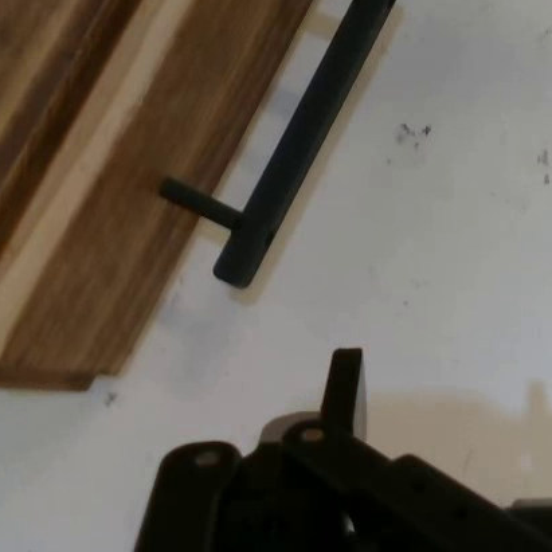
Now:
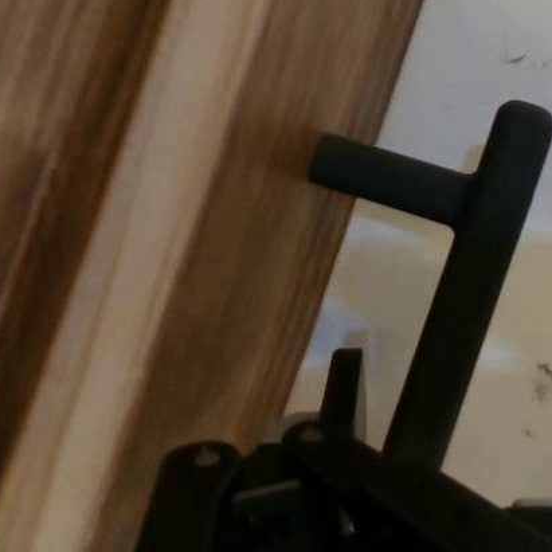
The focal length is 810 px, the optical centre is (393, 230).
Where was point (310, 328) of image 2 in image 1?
[268, 86]
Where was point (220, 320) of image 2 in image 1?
[228, 7]
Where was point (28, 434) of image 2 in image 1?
[136, 12]
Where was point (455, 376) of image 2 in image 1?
[344, 64]
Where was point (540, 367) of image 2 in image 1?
[400, 125]
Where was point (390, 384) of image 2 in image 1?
hidden
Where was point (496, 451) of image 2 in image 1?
[367, 170]
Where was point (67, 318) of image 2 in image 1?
out of view
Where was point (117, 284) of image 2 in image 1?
out of view
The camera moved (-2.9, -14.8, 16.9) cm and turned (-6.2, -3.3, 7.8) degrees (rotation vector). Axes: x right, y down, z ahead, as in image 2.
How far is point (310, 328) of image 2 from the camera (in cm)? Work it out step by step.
Match in image 1: (268, 86)
Lens distortion: small
Without the rotation = (268, 86) rotated by (6.2, 3.3, -7.8) degrees = (288, 11)
Shift in y = 11 - 328 = -317 px
Pixels from centre = 11 - 230 = -219 px
Depth = (focal length × move down - pixels from centre × move ahead) / shift = (810 × (-14.8) - (-219) × 16.9) / (-317) = (-11988 - (-3701.1)) / (-317) = -8286.9 / (-317) = 26.1 cm
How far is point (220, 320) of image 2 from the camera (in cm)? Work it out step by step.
Match in image 1: (228, 7)
Lens distortion: small
Without the rotation = (228, 7) rotated by (6.2, 3.3, -7.8) degrees = (236, -65)
Shift in y = -65 - 320 = -385 px
Pixels from centre = -65 - 230 = -295 px
Depth = (focal length × move down - pixels from centre × move ahead) / shift = (810 × (-14.8) - (-295) × 16.9) / (-385) = (-11988 - (-4985.5)) / (-385) = -7002.5 / (-385) = 18.2 cm
